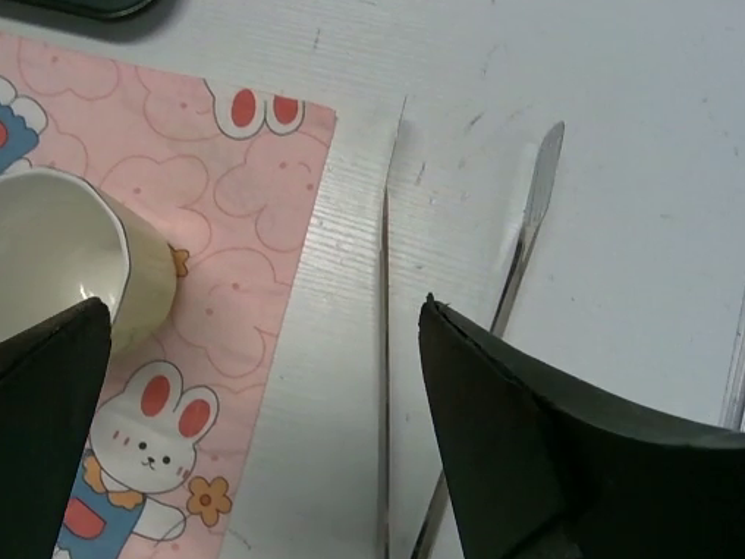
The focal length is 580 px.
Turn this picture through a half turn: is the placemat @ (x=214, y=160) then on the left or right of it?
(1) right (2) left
1
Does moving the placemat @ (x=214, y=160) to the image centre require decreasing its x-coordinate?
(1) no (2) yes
1
